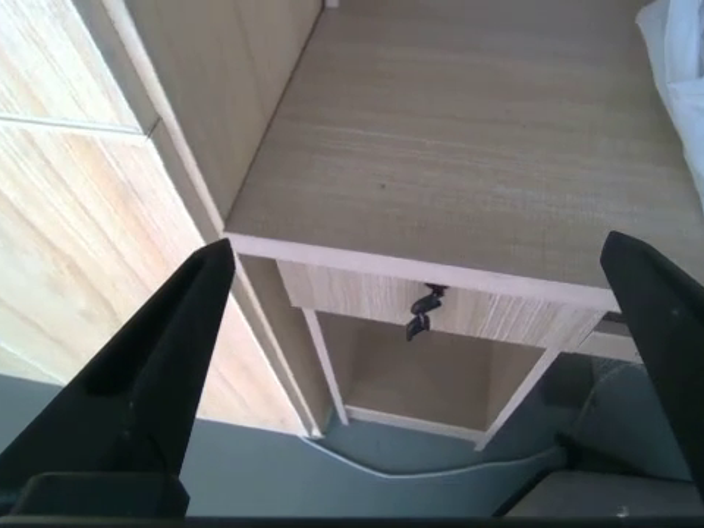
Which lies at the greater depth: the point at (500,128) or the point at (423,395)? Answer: point at (423,395)
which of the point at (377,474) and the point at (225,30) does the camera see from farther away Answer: point at (377,474)
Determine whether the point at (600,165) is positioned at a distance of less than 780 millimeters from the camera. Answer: Yes.
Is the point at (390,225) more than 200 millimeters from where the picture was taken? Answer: Yes.
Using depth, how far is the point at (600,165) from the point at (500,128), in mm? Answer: 96
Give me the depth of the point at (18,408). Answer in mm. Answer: 1060
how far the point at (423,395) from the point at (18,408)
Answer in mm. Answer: 871
